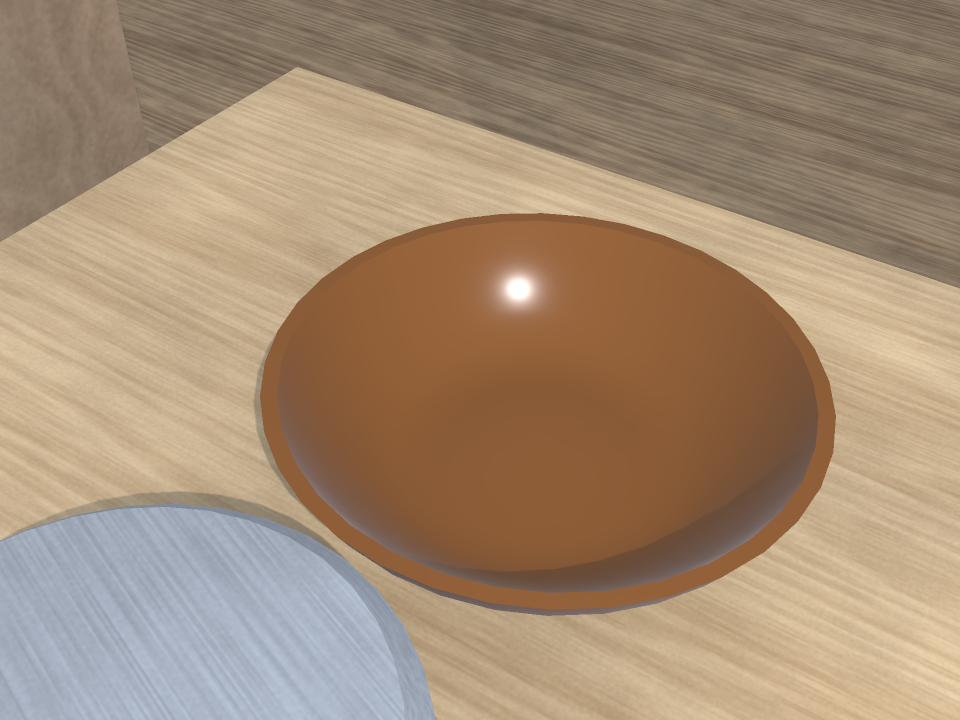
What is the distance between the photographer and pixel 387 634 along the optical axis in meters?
0.143

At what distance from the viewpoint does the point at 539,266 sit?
233 mm

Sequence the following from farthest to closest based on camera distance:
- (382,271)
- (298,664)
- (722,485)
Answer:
(382,271), (722,485), (298,664)

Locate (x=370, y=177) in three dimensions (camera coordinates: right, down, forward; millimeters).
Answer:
(-30, -50, 292)

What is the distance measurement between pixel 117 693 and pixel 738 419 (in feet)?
0.408

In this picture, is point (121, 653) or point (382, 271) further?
point (382, 271)

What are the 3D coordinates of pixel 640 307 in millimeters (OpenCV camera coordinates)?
(35, -11, 228)

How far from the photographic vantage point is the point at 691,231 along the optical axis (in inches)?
10.86

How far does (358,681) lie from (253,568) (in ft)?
0.079

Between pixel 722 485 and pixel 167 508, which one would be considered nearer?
pixel 167 508

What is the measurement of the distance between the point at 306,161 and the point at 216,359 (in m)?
0.084

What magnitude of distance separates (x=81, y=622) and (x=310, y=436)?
0.059 metres

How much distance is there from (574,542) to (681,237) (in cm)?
10.9

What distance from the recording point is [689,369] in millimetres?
220

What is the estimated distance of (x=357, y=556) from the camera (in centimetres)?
19.6

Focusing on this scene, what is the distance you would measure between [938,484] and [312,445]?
4.88 inches

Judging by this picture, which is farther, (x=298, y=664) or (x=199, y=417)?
(x=199, y=417)

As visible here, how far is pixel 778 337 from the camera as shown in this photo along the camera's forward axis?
20.6cm

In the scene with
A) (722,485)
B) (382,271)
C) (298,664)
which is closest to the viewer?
(298,664)

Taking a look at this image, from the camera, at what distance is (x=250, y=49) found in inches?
71.28

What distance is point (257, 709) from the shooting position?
0.134m

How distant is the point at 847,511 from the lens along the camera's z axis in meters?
0.206

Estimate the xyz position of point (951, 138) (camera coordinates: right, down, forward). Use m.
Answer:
(0.725, -0.341, 1.627)
